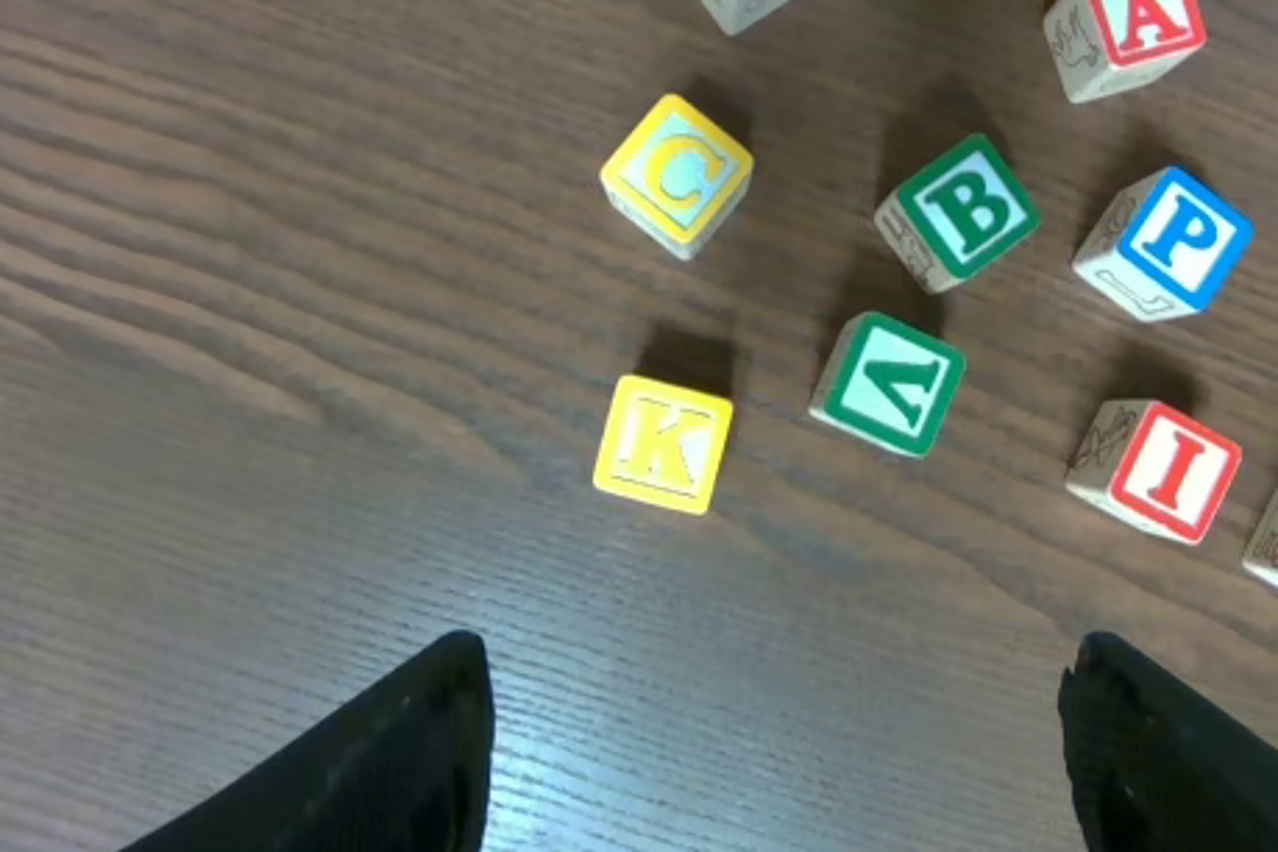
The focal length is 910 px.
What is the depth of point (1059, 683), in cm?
26.5
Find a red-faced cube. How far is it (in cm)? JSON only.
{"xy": [1151, 466], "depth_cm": 24.0}
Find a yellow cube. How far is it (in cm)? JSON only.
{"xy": [675, 174], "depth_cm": 23.3}
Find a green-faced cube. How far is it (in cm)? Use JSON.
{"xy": [892, 374], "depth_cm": 23.5}
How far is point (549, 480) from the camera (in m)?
0.257
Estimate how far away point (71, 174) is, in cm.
25.0
